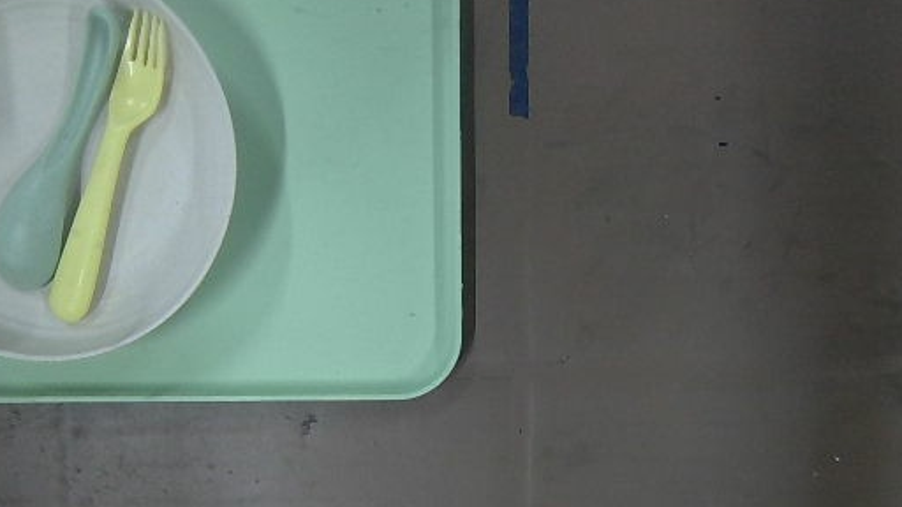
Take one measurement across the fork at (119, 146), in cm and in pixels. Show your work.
Real span: about 16.2 cm
Endpoints: (67, 321), (158, 18)
Apparent span = sqrt((158 - 67)^2 + (321 - 18)^2) = 316 px
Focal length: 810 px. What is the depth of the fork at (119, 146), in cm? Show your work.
Depth = focal length * real span / apparent span = 810 * 16.2 / 316 = 41.5 cm
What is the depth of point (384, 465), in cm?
44.5
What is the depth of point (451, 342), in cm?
43.7
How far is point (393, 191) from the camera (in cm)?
42.9
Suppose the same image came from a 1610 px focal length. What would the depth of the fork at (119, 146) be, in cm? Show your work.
Depth = focal length * real span / apparent span = 1610 * 16.2 / 316 = 82.5 cm
